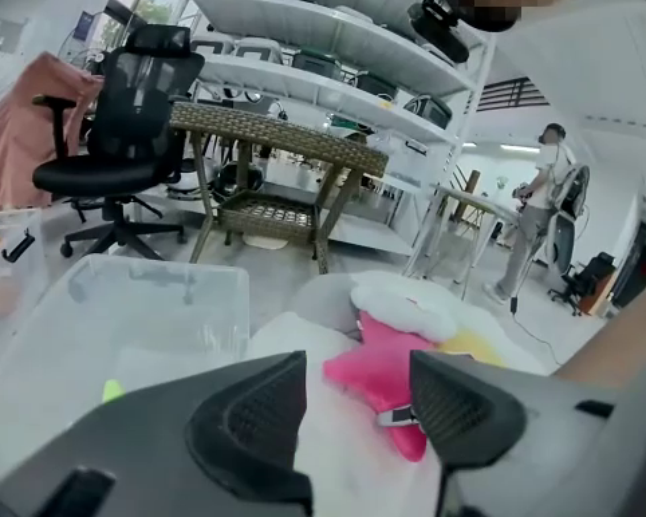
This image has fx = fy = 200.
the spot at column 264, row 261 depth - 1.17m
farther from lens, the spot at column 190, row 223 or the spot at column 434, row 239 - The spot at column 434, row 239
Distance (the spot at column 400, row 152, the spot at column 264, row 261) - 1.15m
